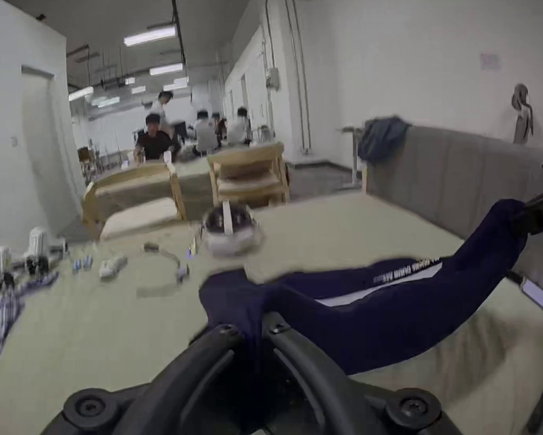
Does point (x=416, y=170) lie farther from the camera than point (x=421, y=373)? Yes.
Would you say point (x=440, y=138) lies more than 200 cm from where the camera is? No.
depth from camera for point (x=111, y=181) Approximately 122.1 cm.
Compute the depth of point (x=260, y=166) in camera coordinates. Approximately 174.5 cm.
how far away is point (x=71, y=354) from the camera in this shot Approximately 30.9 cm.
I'm wondering how far point (x=440, y=138) is from point (x=274, y=96). Approximately 397.1 cm.
Please estimate how far point (x=416, y=170) lies from point (x=71, y=354). Approximately 127.3 cm.
